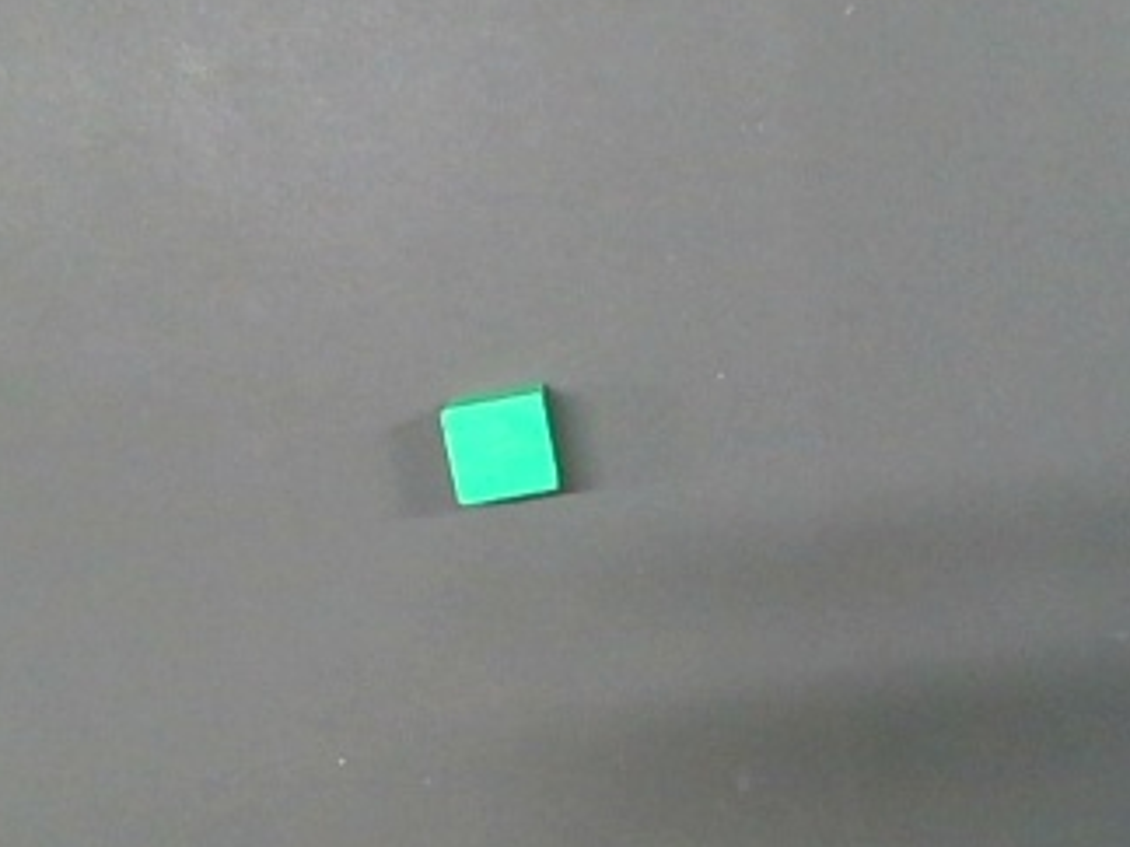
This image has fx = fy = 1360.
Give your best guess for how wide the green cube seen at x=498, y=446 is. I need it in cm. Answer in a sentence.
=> The green cube seen at x=498, y=446 measures 3.6 centimeters across.
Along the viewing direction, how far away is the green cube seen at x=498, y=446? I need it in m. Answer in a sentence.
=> From the viewpoint of this photo, the green cube seen at x=498, y=446 is 0.487 meters away.
